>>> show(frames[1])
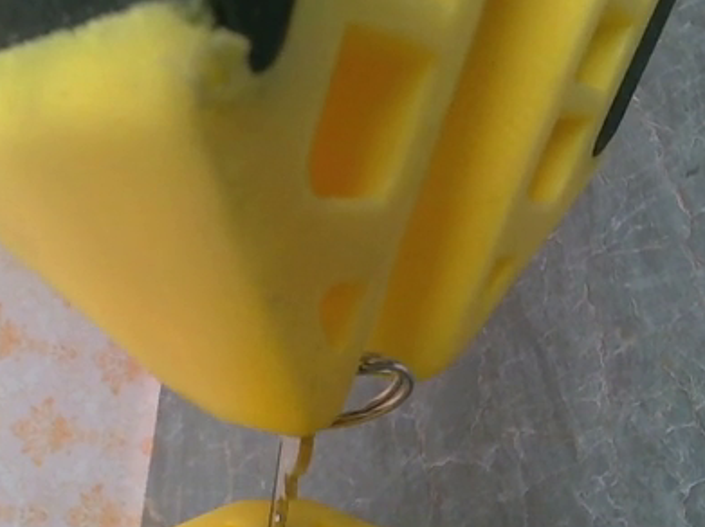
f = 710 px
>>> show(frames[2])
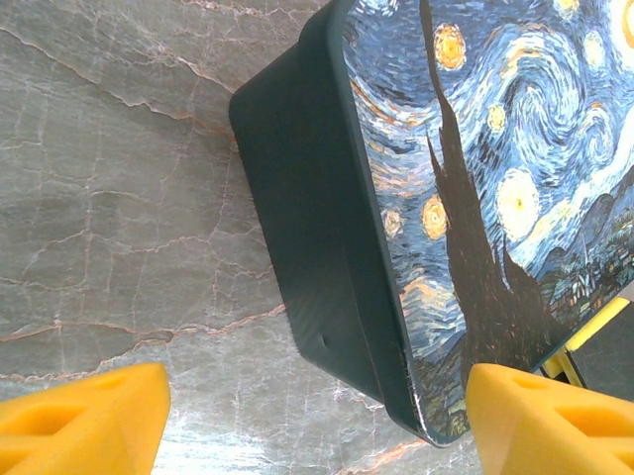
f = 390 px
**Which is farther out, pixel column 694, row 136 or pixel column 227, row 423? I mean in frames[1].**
Pixel column 227, row 423

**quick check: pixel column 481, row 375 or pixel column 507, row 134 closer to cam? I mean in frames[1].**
Pixel column 507, row 134

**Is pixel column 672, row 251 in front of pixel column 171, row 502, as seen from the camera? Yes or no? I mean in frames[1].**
Yes

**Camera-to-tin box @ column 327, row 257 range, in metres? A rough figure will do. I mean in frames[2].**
0.12 metres

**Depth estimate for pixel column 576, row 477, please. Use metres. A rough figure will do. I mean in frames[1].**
0.36 metres

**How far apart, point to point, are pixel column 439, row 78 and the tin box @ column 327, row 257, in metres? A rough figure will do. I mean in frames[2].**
0.06 metres

